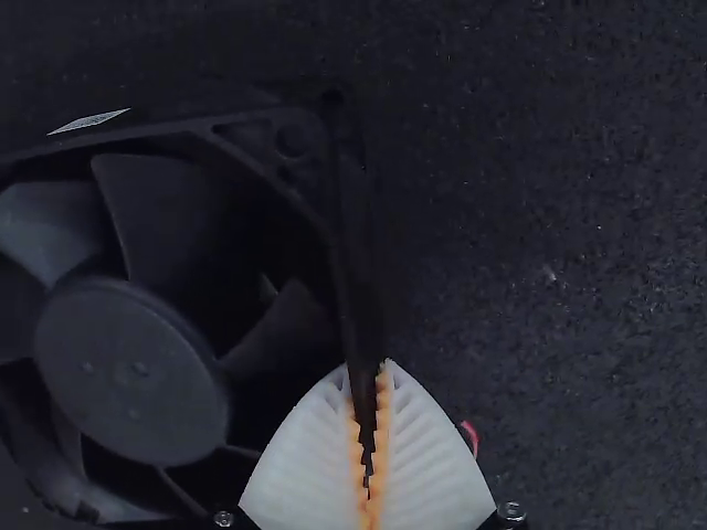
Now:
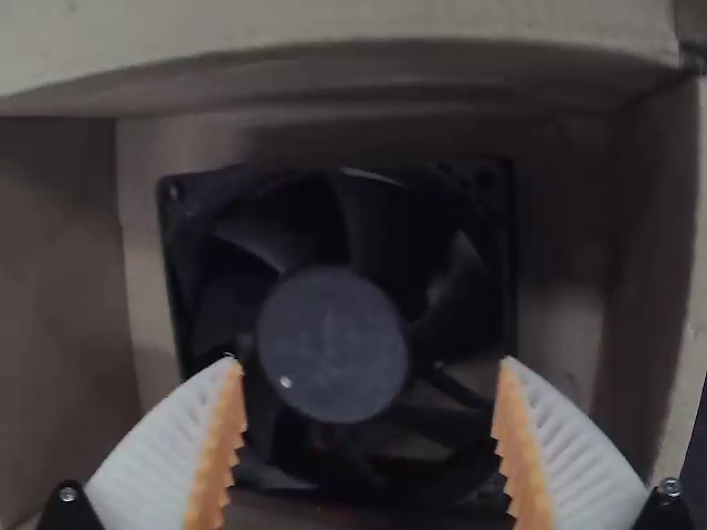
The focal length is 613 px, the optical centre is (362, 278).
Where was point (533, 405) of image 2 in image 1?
moved
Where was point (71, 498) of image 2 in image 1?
on the gripper
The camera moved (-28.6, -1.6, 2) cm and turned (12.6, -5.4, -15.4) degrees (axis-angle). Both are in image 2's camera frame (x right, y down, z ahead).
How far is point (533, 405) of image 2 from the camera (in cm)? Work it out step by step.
In image 1: it moved, so can't triangulate
Estimated depth ~ 12.1 cm
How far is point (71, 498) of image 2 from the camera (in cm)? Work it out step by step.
In image 1: it moves with the camera, so can't triangulate
Estimated depth ~ 8.8 cm
